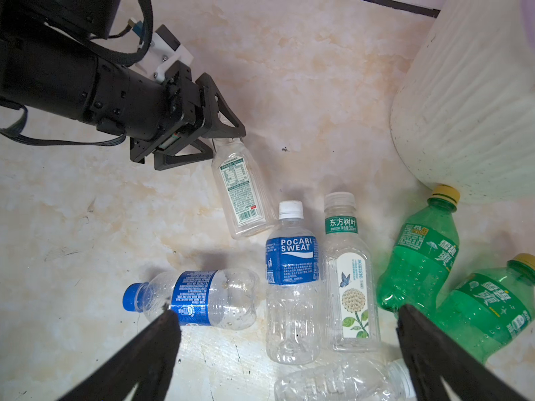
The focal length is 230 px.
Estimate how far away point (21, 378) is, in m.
0.283
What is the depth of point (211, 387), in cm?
27.5
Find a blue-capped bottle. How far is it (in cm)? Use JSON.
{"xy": [211, 298], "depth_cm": 24.1}
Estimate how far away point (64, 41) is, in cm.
16.1
